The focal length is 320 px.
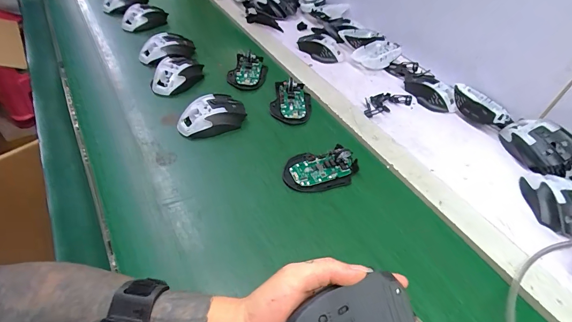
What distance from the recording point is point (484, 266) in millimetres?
416

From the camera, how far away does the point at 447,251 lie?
16.54 inches

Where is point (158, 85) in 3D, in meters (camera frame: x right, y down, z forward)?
(-0.241, -0.141, 0.594)

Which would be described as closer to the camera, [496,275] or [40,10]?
[496,275]

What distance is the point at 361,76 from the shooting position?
2.279 feet

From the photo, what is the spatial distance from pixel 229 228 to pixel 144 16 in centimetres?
60.0

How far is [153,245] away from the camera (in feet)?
1.306

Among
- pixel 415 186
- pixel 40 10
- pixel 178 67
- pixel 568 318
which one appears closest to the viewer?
pixel 568 318

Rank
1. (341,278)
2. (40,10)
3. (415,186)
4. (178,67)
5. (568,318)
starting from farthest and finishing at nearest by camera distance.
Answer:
(40,10) > (178,67) > (415,186) > (568,318) > (341,278)

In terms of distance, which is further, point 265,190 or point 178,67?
point 178,67

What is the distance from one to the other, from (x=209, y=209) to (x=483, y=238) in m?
0.369

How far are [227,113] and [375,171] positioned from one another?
0.256 meters

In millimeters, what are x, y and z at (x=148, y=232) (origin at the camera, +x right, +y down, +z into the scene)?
(-177, 92, 405)

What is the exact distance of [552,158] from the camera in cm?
51.7

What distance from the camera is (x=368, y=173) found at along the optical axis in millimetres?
502

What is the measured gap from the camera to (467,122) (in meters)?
0.626

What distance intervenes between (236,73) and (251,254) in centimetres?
38.6

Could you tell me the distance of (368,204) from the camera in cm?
45.9

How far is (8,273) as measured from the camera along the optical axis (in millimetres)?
264

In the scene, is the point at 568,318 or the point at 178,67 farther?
the point at 178,67

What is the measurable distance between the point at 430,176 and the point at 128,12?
714 mm

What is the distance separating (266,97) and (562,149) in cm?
48.4

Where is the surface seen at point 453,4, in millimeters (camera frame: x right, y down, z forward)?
(395, -372, 778)
